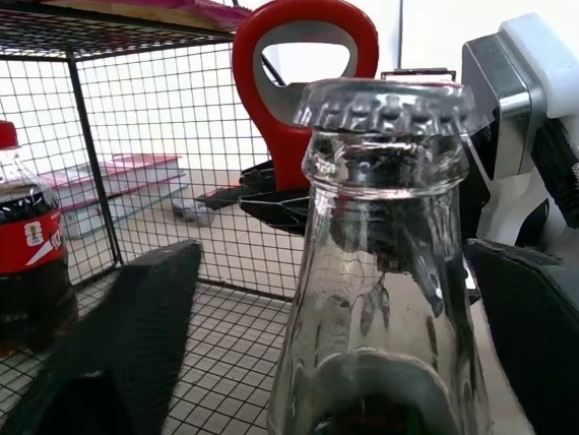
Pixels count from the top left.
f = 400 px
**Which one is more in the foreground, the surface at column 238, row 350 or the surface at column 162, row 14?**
the surface at column 162, row 14

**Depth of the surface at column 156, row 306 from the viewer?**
0.072 m

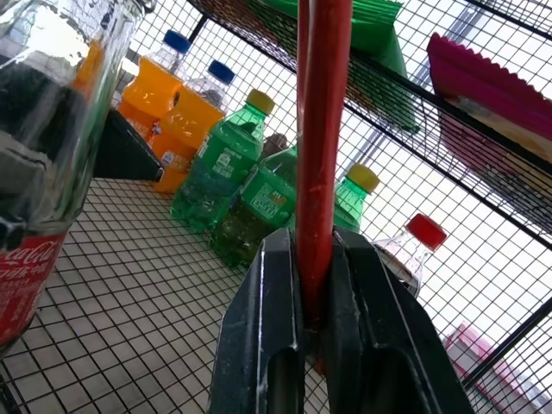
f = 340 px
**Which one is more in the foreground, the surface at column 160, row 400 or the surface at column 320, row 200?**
the surface at column 320, row 200

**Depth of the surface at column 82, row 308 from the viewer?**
0.213 m

